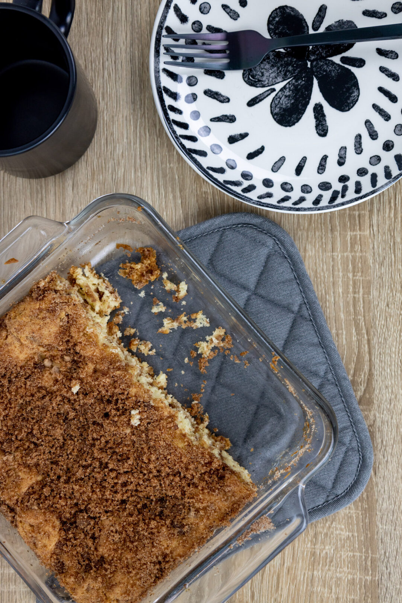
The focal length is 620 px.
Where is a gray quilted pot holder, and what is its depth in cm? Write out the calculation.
Position in the image: (292, 331)
Edge pixels: (232, 215), (362, 490)
Apparent size = √((362 - 232)² + (490 - 215)²) = 304 px
True size ≈ 20.5 cm
Distance = focal length · true size / apparent size = 620 · 20.5 / 304 = 41.8 cm
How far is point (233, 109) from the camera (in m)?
0.404
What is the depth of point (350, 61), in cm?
39.9
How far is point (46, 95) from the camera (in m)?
0.387
